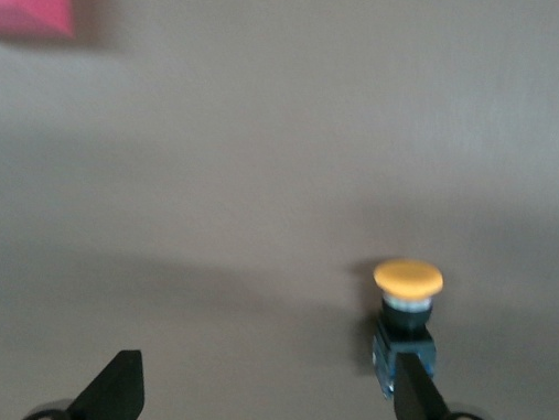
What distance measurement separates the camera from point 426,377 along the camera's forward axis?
127 millimetres

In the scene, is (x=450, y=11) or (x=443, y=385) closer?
(x=450, y=11)

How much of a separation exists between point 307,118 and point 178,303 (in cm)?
14.0

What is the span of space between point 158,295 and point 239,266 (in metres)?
0.06

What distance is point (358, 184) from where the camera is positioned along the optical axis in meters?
0.26

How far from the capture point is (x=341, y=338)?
27.8 centimetres

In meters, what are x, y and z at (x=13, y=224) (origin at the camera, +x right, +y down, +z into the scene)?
(-0.160, 0.009, 0.262)

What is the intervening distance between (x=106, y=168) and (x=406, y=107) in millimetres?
182

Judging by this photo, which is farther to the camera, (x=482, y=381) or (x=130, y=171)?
(x=482, y=381)

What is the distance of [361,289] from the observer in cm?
27.3

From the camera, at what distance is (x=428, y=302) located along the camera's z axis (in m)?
0.24

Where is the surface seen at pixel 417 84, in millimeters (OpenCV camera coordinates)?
(82, -75, 252)

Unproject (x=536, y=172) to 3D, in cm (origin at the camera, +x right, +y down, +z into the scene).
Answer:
(16.2, -2.4, 26.2)

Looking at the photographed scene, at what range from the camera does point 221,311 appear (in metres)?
0.27

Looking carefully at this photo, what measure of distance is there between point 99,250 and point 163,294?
4.7 centimetres

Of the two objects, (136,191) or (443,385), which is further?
(443,385)

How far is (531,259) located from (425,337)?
9.5 centimetres

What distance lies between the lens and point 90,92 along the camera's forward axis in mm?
249

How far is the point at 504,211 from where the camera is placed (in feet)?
0.87

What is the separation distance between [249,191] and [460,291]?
0.497 feet

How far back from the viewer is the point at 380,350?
0.846ft
